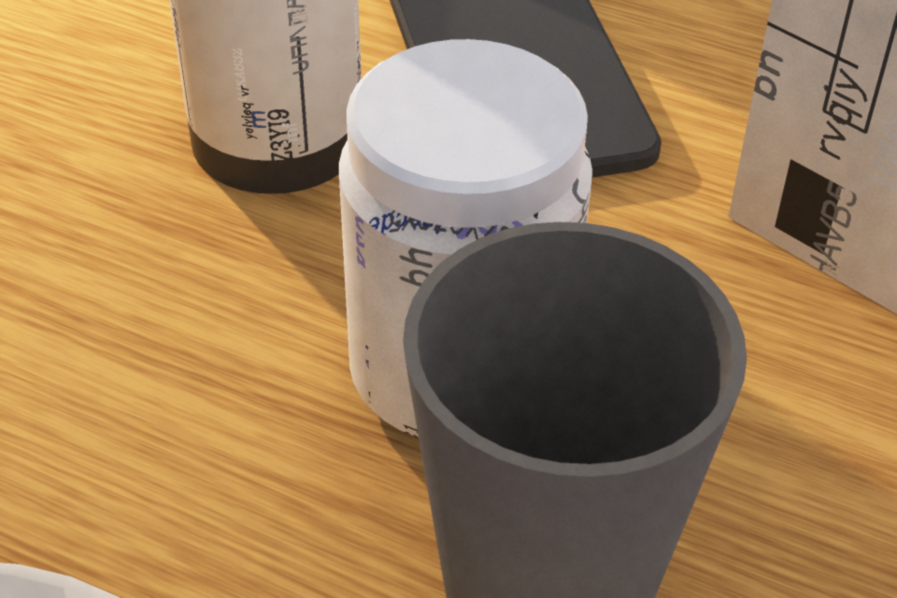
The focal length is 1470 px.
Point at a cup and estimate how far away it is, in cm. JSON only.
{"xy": [567, 390], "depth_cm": 36.7}
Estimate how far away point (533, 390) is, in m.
0.366
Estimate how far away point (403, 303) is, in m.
0.381
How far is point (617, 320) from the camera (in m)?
0.348
